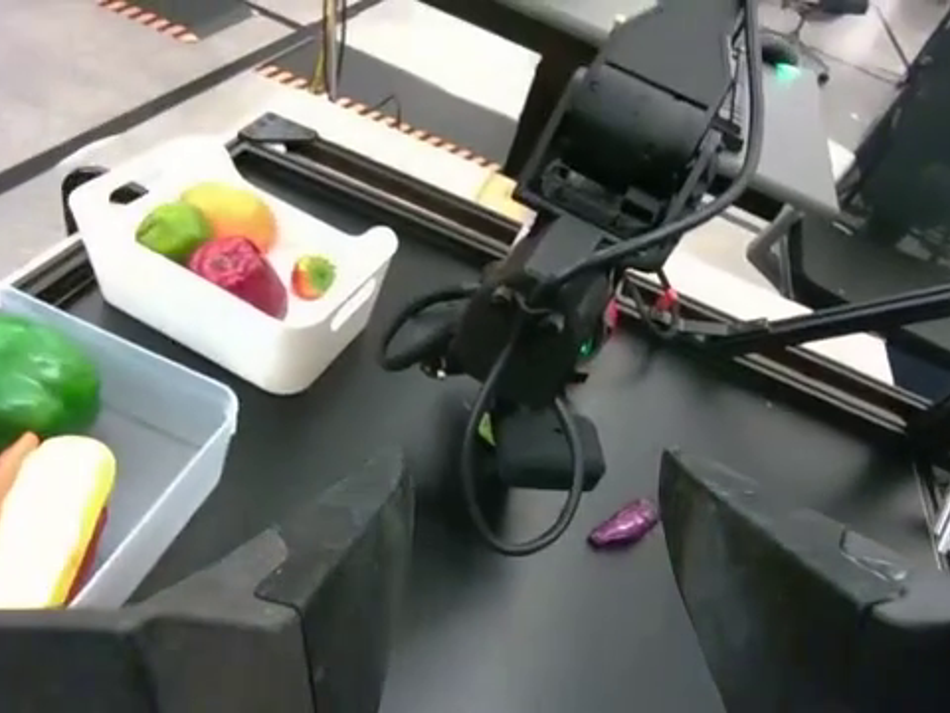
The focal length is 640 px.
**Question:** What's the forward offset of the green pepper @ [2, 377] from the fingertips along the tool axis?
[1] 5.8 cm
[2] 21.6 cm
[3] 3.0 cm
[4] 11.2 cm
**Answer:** [2] 21.6 cm

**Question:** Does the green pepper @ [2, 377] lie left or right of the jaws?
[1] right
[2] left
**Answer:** [2] left

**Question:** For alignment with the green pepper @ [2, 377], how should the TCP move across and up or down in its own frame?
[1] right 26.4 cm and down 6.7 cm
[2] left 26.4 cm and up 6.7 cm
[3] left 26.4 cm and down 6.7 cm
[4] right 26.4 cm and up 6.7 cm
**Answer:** [3] left 26.4 cm and down 6.7 cm

